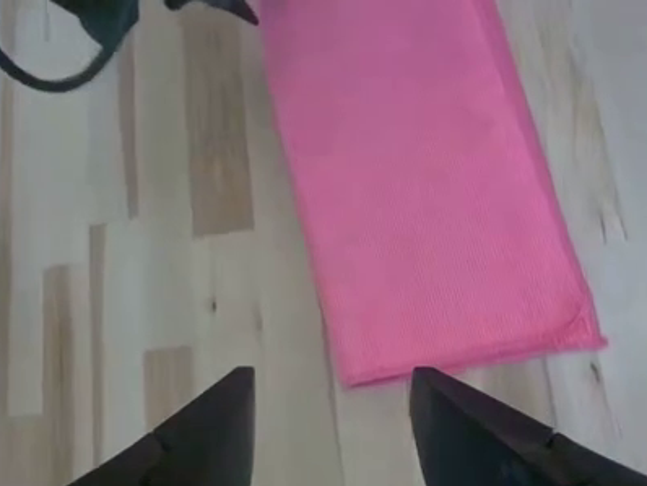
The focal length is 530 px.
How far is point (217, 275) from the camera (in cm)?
36.4
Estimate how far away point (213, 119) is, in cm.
38.6
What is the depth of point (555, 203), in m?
0.298
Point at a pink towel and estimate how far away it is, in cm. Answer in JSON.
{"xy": [452, 290], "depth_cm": 29.8}
